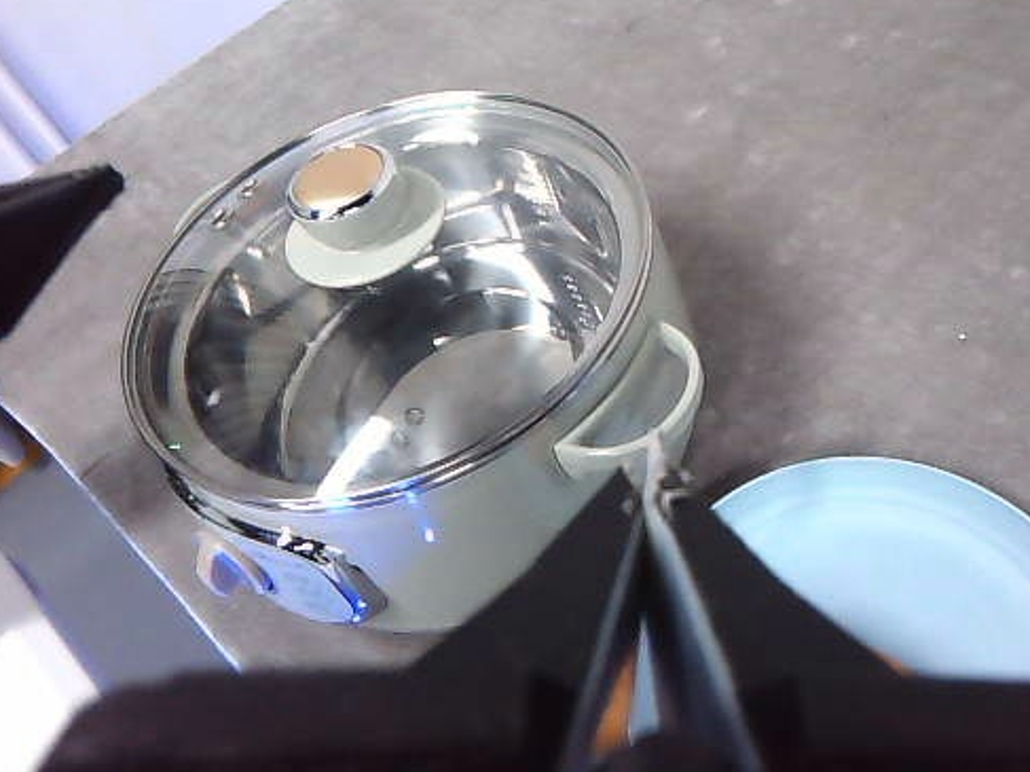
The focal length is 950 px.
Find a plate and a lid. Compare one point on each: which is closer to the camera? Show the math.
Plate: at (933, 570), depth ~ 42.7 cm
Lid: at (350, 318), depth ~ 51.6 cm
Compare the depths: 42.7 < 51.6
Closer: plate
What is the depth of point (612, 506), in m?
0.113
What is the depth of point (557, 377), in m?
0.512
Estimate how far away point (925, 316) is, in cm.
51.9
